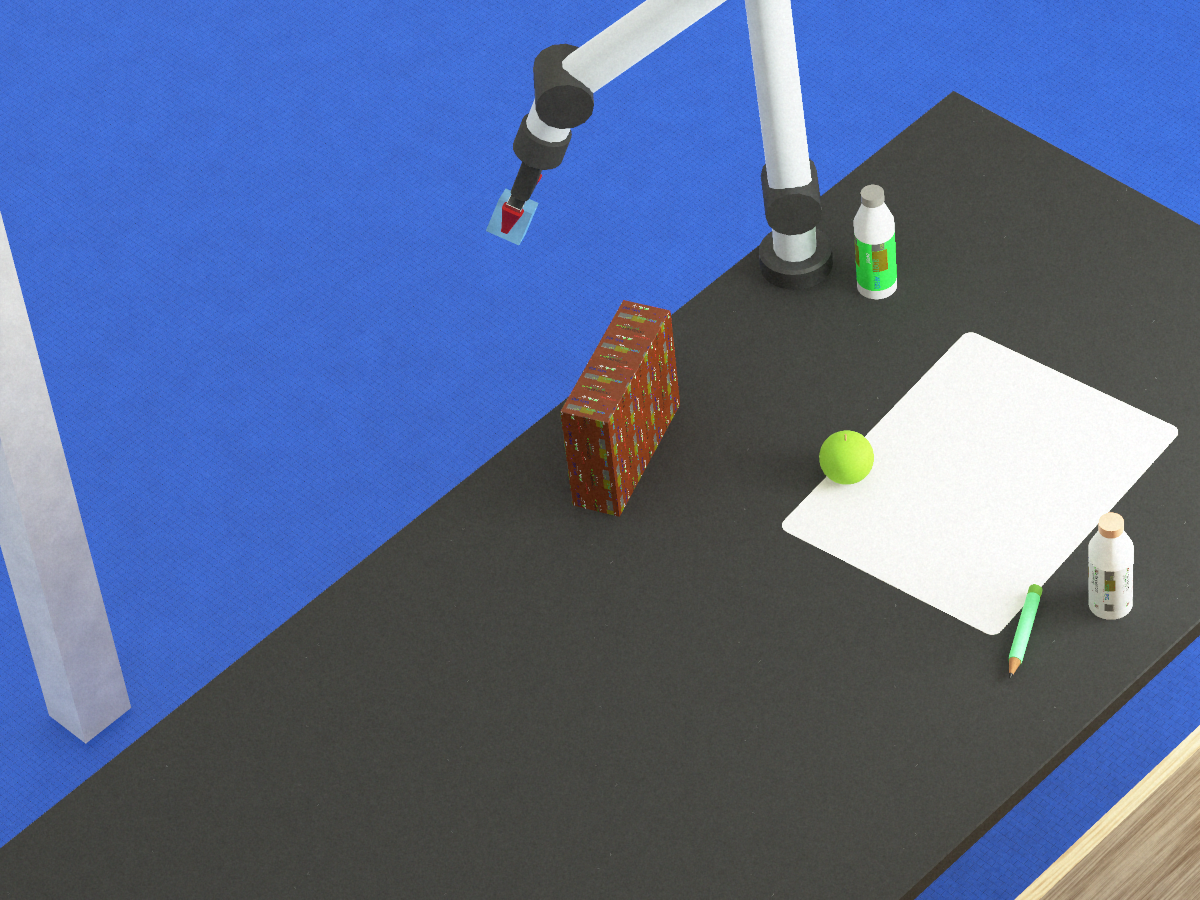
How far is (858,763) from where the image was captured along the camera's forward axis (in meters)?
4.76

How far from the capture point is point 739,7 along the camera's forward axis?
23.401 feet

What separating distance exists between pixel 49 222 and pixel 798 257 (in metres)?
2.00

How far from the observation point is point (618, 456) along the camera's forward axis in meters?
5.01

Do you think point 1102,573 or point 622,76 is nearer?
point 1102,573

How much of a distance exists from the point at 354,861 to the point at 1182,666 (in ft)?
5.68

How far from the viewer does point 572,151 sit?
6910 millimetres

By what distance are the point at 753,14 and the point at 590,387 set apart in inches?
19.79

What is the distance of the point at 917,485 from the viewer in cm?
505.6

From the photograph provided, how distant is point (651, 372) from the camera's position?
5.05 meters

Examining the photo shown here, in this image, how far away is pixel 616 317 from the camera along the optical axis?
5.07 meters

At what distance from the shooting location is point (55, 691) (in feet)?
19.84

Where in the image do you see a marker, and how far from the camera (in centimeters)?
(1024,628), 485.7 centimeters

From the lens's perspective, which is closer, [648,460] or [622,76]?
[648,460]

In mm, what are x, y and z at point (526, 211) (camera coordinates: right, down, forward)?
(-95, -307, 5225)

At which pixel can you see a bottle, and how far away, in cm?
(875, 245), 522.0 cm

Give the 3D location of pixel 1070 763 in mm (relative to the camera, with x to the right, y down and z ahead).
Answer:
(684, 456, 5903)

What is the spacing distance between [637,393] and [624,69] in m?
0.41
